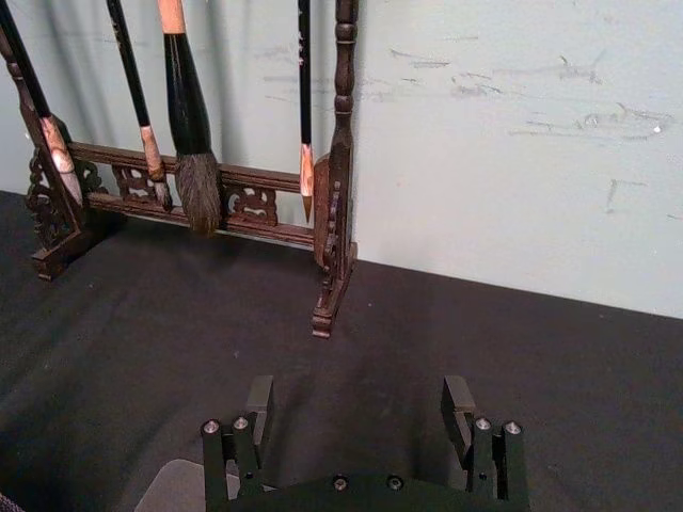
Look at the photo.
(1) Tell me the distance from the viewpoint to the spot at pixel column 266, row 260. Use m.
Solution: 0.392 metres
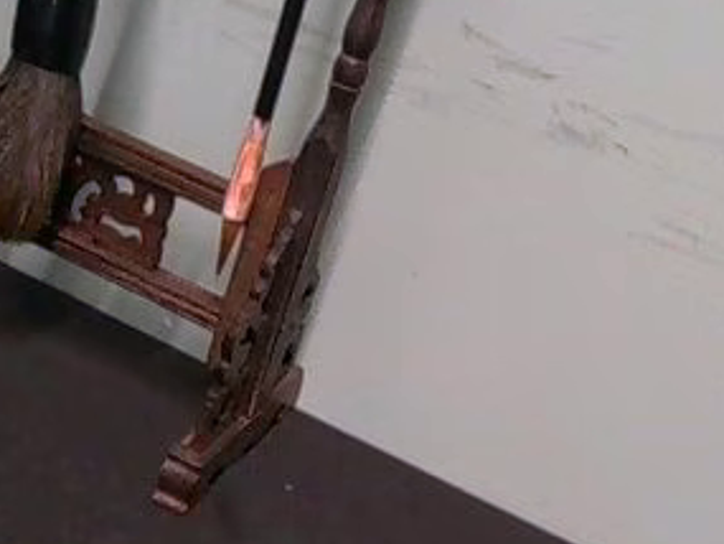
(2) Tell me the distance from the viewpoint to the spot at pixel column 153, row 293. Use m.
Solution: 0.397 metres
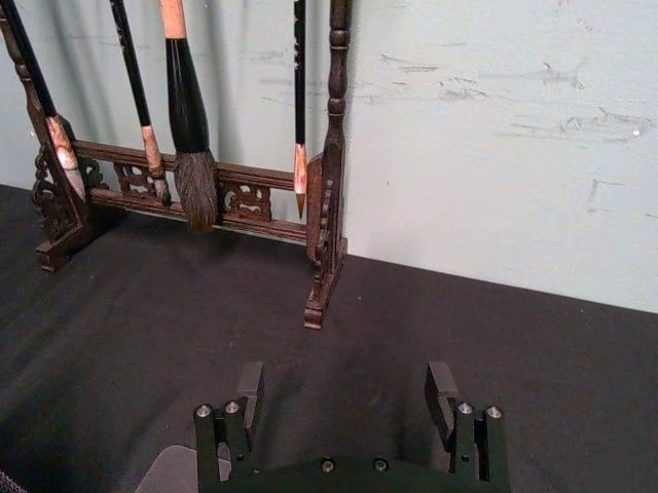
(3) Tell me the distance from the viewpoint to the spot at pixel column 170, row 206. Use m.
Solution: 0.348 metres
